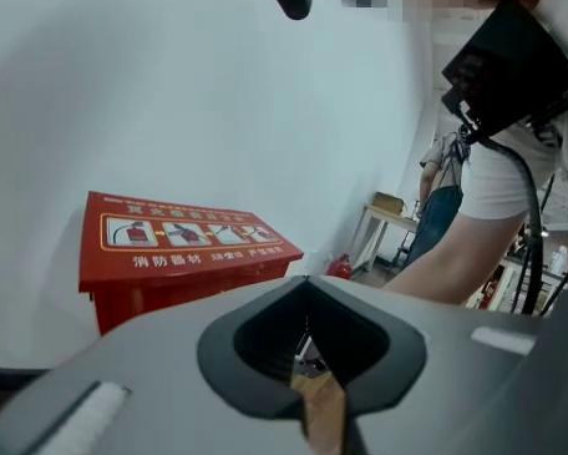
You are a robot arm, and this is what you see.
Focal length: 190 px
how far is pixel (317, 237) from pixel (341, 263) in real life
Straight line: 178 mm.
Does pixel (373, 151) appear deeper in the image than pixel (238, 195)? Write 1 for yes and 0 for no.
1
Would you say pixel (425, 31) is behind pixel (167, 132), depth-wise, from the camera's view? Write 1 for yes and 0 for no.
1
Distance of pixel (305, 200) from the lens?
Roughly 679 mm.
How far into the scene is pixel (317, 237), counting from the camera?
Pixel (317, 237) sits about 880 mm away.
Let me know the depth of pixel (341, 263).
About 885 mm from the camera.
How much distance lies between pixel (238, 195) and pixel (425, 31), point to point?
It comes to 2099 mm.
